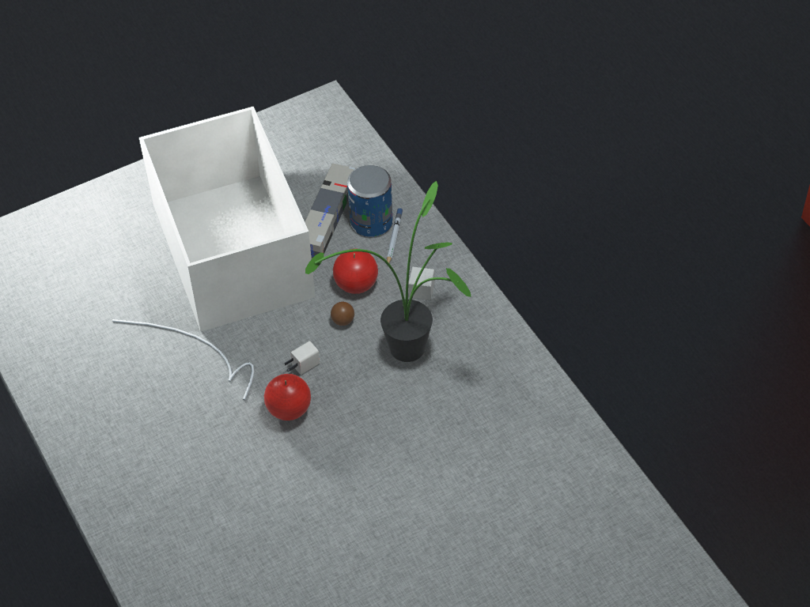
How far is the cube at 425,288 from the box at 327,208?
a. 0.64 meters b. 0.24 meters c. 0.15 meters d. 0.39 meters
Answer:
b
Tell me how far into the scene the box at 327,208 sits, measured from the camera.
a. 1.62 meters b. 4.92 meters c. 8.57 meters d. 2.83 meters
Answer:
d
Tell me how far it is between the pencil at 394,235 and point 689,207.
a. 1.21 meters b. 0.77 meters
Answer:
a
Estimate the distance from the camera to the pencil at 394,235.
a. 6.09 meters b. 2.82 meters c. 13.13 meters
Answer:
b
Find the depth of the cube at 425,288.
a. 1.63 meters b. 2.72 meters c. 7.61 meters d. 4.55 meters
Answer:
b
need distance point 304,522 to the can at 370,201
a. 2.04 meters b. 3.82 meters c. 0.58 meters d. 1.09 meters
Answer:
c
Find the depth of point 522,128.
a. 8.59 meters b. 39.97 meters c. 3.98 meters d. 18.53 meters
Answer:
c
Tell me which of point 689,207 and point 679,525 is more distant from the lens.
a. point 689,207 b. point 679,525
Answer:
a
